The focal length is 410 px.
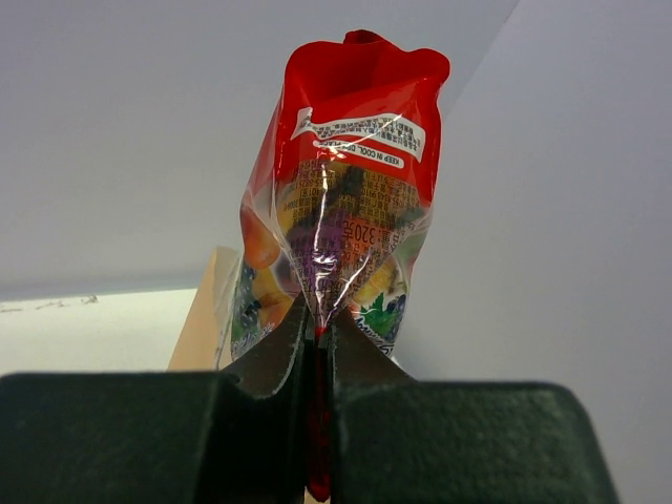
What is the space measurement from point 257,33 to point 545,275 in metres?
0.487

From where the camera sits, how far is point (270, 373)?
75 mm

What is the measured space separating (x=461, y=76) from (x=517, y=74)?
0.083 metres

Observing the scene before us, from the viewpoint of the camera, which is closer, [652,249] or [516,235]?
[652,249]

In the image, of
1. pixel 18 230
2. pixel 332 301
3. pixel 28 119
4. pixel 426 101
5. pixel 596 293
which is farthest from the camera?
pixel 596 293

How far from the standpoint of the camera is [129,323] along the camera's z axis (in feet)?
1.782

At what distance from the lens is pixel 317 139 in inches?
4.86

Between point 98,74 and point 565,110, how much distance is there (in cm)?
56.7

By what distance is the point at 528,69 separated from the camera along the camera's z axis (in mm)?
592

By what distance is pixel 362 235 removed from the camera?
4.66 inches

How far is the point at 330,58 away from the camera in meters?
0.136

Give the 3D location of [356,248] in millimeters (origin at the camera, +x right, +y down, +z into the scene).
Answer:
(4, -2, 117)

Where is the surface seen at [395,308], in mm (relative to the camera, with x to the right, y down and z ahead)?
(19, 19, 147)

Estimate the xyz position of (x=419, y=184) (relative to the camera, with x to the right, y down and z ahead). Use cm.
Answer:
(2.5, -2.3, 13.1)

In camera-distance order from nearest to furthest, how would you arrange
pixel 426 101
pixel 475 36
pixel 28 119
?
pixel 426 101
pixel 28 119
pixel 475 36

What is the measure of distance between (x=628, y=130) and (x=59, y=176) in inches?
26.32

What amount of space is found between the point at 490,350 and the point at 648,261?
0.249 metres

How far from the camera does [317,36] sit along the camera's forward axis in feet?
1.561

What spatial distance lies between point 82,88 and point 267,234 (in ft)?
1.235

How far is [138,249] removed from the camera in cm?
56.2

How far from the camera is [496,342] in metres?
0.636

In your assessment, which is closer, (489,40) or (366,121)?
(366,121)

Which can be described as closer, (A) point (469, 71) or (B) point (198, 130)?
(B) point (198, 130)
